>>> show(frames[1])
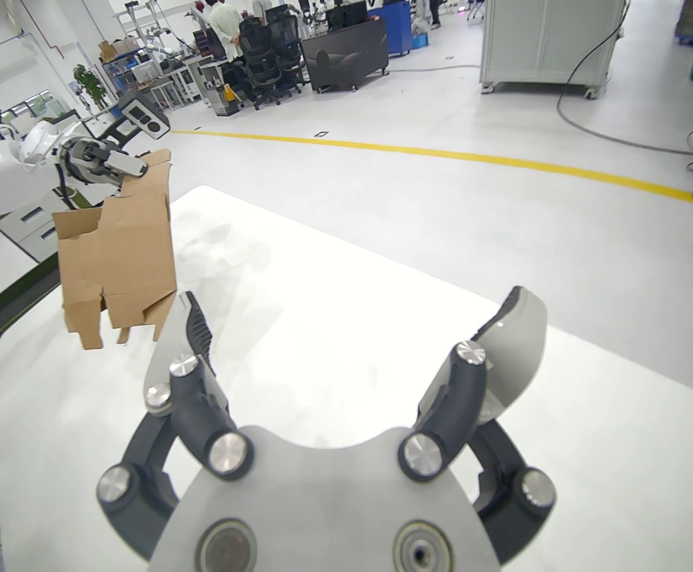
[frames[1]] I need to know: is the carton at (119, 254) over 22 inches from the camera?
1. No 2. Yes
1
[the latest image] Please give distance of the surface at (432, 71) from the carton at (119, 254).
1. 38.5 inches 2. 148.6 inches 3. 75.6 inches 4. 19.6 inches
2
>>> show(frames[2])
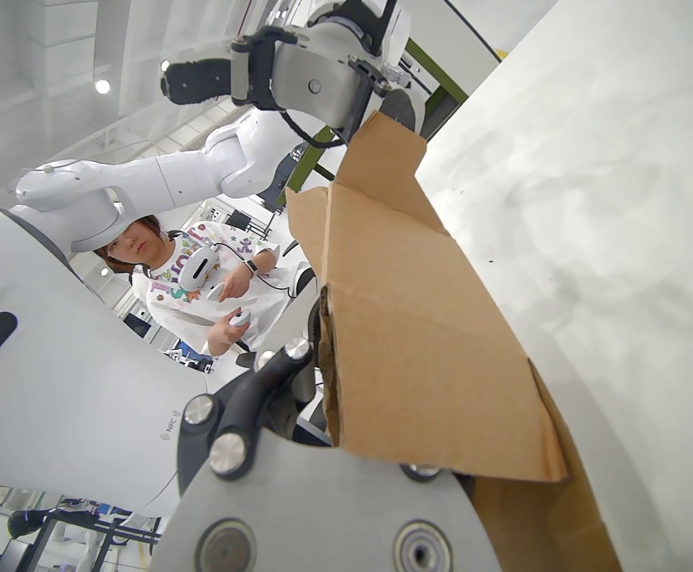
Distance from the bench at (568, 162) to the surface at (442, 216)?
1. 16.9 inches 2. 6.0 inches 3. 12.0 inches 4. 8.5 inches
2
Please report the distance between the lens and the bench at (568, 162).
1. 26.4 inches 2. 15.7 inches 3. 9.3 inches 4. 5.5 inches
3
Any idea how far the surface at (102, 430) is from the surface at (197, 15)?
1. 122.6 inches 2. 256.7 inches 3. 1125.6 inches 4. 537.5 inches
2
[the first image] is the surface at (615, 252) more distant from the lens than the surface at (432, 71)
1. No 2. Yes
1
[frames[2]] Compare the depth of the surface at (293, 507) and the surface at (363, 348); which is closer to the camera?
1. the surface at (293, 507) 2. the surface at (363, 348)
1
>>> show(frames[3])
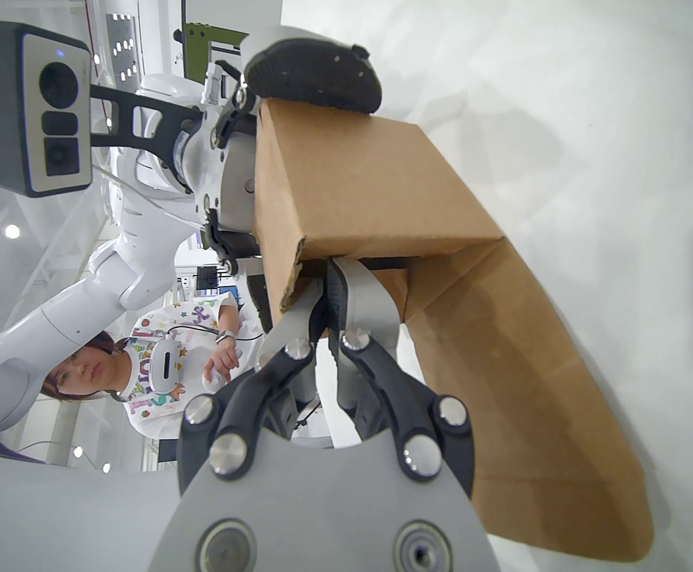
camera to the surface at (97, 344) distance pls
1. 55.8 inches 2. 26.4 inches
2
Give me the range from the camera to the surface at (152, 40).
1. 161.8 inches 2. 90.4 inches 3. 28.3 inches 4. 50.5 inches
1
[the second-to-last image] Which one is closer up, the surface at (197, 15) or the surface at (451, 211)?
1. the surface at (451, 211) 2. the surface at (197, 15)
1
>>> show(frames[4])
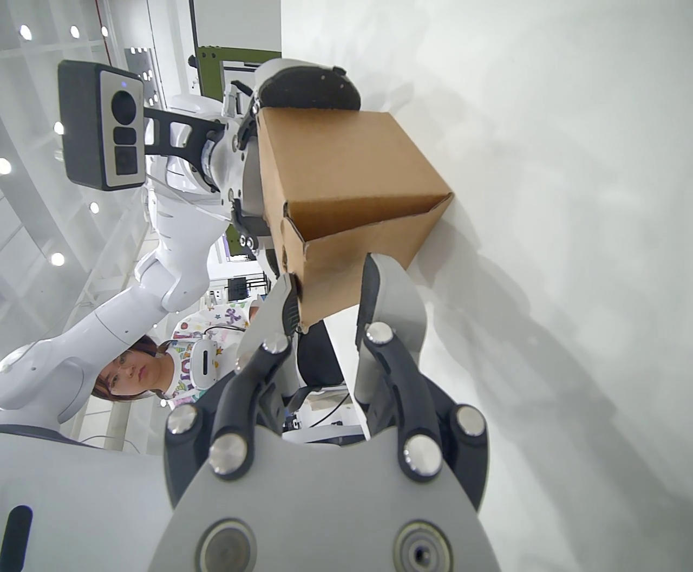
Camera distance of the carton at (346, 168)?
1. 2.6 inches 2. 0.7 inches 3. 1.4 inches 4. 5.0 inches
4
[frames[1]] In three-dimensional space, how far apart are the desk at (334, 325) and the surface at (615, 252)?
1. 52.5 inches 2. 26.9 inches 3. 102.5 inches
1
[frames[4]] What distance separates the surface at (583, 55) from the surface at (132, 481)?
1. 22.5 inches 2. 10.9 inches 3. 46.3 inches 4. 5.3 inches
1
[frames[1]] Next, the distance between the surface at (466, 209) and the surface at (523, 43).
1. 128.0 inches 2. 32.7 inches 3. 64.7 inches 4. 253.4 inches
3
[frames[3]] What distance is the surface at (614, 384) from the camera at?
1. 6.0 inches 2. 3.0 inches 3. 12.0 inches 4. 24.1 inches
2
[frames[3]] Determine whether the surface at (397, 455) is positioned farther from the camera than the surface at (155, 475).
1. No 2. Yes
1
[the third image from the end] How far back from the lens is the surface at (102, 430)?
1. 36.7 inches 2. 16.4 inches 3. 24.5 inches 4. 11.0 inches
4
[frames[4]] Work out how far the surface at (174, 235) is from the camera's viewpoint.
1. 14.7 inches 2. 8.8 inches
1
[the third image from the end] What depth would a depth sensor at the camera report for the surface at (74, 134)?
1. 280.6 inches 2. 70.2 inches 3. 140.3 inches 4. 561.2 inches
3
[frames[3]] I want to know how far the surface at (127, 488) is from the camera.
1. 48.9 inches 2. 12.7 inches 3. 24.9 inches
2
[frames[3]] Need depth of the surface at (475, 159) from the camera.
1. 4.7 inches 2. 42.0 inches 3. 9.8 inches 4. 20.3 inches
1
